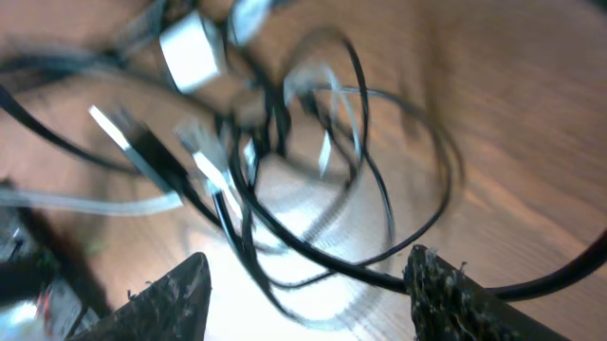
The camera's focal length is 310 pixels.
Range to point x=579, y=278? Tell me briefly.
Close to 24.8 centimeters.
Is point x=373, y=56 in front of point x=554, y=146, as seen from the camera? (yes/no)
no
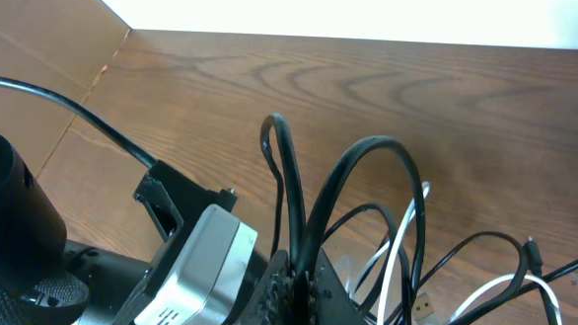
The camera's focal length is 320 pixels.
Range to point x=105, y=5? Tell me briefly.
Close to 85.3 centimeters.
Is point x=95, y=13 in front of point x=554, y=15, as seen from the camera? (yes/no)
no
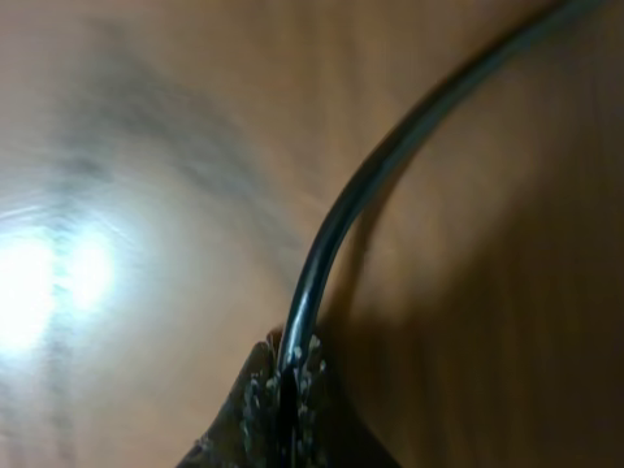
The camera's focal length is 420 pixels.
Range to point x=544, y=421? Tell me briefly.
Close to 10.4 centimeters.
